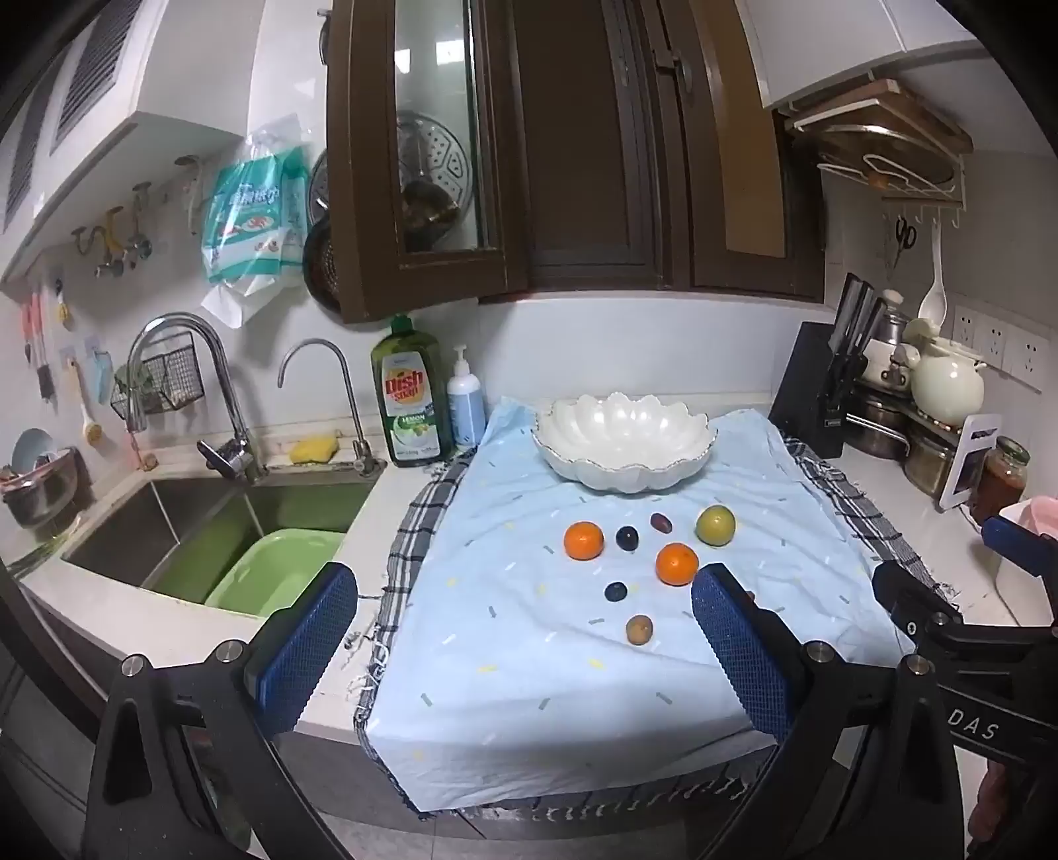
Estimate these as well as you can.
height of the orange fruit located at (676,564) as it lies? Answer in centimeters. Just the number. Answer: 3.3
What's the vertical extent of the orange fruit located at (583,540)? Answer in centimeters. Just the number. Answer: 3.1
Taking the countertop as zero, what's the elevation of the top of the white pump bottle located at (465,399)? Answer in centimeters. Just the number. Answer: 14.5
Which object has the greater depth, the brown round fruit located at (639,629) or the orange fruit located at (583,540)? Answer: orange fruit
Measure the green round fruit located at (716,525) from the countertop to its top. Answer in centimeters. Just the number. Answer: 4.0
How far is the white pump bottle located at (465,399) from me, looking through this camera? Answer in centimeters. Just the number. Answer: 67.3
